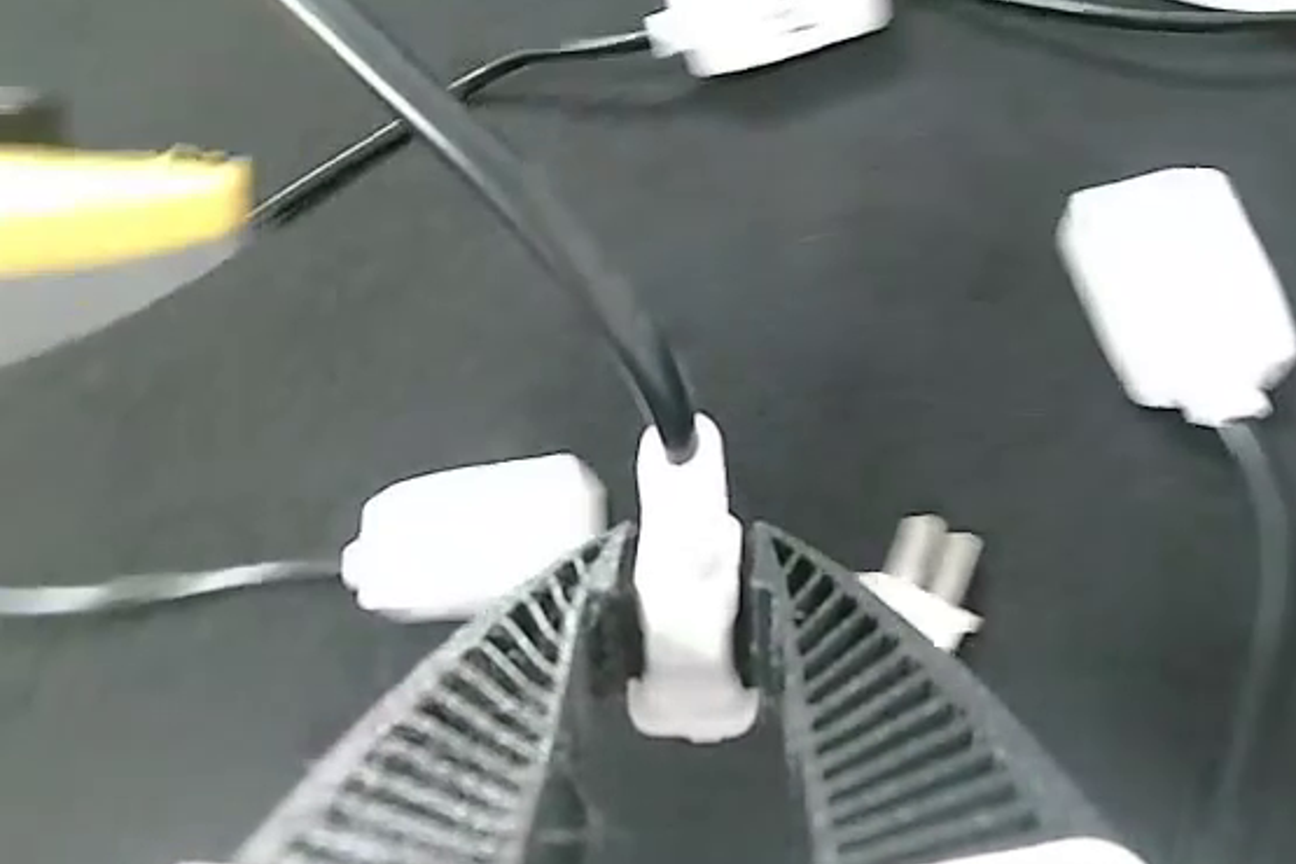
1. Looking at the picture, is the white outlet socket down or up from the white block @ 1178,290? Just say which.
down
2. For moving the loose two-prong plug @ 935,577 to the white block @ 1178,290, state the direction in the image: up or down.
up
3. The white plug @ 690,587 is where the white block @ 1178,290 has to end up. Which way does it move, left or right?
left
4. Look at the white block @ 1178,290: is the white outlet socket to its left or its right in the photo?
left
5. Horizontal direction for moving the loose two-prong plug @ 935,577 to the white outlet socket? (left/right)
left
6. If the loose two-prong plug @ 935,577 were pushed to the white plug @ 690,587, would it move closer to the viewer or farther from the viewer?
closer
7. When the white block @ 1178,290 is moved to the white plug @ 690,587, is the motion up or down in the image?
down
